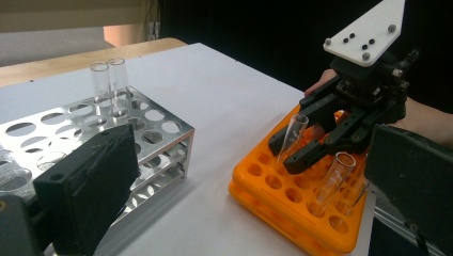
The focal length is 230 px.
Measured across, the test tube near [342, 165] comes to 13 mm.
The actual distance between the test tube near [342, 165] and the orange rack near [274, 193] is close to 71 mm.
